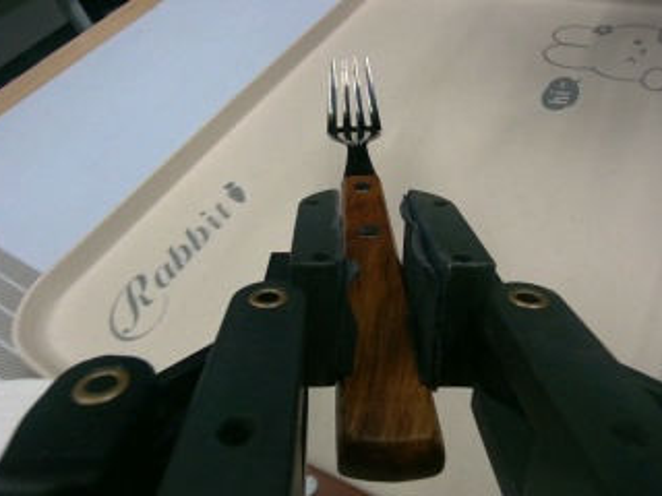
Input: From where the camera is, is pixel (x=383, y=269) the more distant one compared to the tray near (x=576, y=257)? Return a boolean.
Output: False
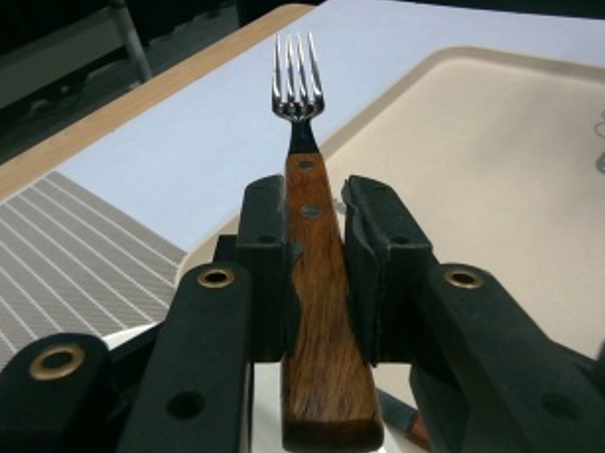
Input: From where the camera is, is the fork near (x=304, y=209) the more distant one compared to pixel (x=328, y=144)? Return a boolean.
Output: False
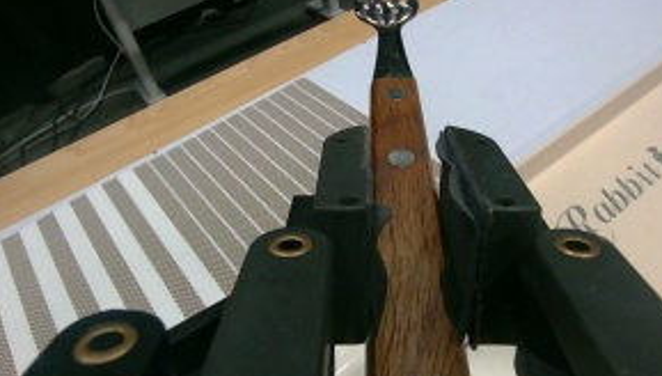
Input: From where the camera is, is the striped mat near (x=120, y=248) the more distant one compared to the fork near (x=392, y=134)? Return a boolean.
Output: True
